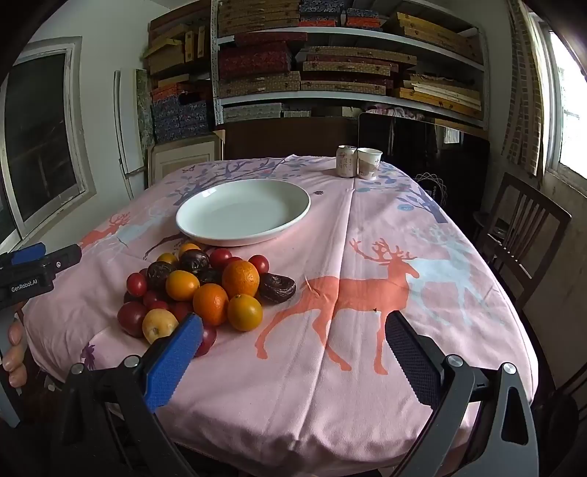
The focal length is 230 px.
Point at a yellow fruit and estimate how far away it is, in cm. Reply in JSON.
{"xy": [245, 312], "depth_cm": 21.0}
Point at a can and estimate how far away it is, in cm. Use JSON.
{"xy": [345, 153], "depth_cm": 59.3}
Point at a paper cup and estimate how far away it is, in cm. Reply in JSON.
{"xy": [369, 158], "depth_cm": 57.1}
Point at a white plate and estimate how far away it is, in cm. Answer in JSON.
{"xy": [251, 211], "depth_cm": 44.5}
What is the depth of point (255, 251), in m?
0.34
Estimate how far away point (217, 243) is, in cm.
32.5
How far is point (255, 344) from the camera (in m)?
0.20
